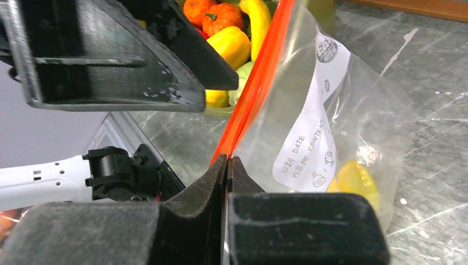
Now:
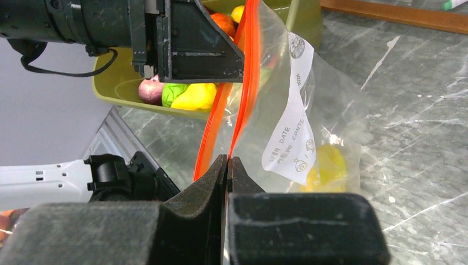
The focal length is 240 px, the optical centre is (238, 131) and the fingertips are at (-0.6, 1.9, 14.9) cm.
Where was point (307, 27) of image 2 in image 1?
[319, 18]
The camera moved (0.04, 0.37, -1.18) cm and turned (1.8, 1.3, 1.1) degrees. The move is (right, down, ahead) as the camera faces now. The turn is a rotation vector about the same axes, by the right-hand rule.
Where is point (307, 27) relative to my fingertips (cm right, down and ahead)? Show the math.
Match in image 1: (319, 18)
Lens distortion: small
Without the rotation = (319, 18) rotated by (-1.8, -1.3, -1.1) degrees = (310, 26)
Disparity in x = 310 − 307 = 3 px, too small to triangulate
Depth ≈ 30.7 cm
Right of the camera = (x − centre x) × depth / focal length = (307 − 238) × 30.7 / 240 = 8.8 cm
Down from the camera = (y − centre y) × depth / focal length = (27 − 131) × 30.7 / 240 = -13.3 cm
From the fingertips = (right, down, depth) − fingertips = (8.8, -13.3, 30.7) − (-0.6, 1.9, 14.9) = (9.4, -15.2, 15.8) cm
Would the fingertips close on that exact spot? no
